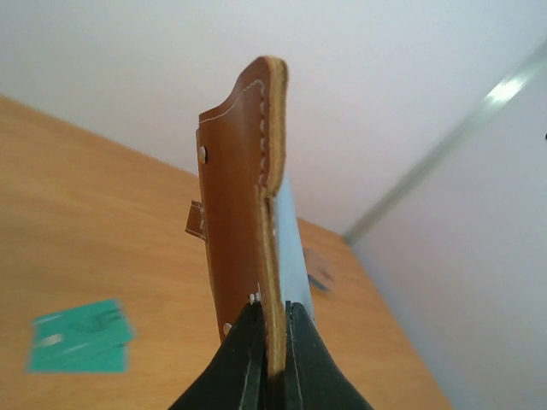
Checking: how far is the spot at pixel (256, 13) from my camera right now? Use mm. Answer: 564 millimeters
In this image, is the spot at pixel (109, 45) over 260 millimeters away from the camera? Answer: Yes
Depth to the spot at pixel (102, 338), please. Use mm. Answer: 339 millimeters
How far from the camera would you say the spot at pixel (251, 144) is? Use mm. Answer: 82 millimeters
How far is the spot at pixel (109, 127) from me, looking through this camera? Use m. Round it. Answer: 0.60 meters
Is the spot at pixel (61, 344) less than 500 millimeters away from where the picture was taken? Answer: Yes
